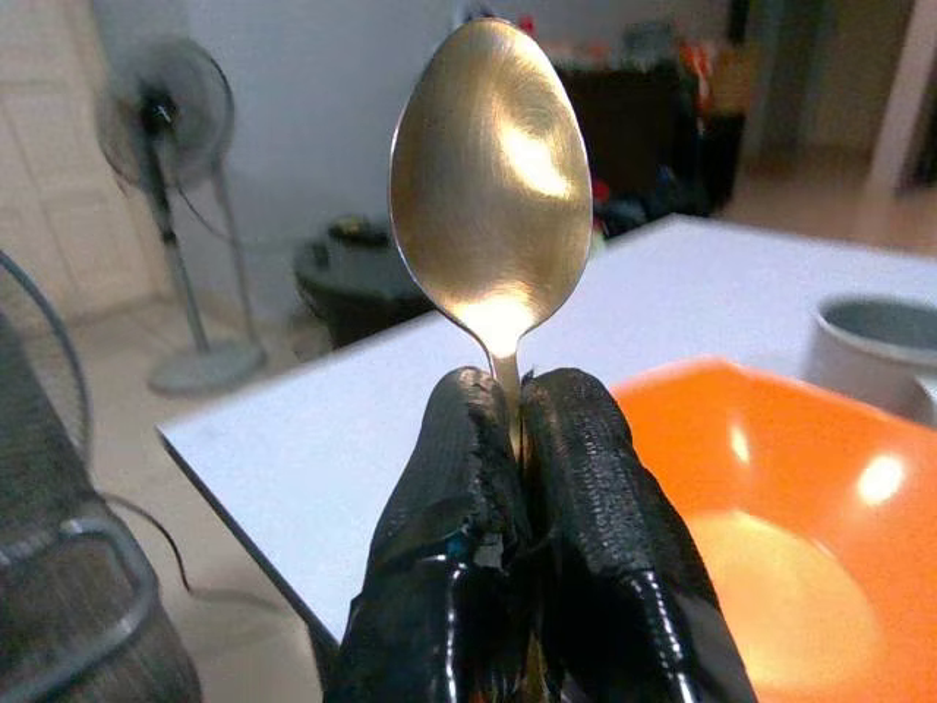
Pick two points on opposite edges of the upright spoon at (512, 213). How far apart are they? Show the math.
True span ≈ 4.1 cm
Opposite edges: (390, 213), (592, 213)
Span in pixels = 592 − 390 = 202 px
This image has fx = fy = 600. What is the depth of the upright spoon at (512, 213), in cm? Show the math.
Depth = focal length × true span ÷ span in pixels = 600 × 4.1 ÷ 202 = 12.2 cm
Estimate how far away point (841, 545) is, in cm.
25.9
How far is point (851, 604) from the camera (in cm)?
24.4
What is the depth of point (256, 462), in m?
0.379
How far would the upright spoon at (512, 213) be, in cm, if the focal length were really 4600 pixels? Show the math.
Depth = focal length × true span ÷ span in pixels = 4600 × 4.1 ÷ 202 = 93.4 cm
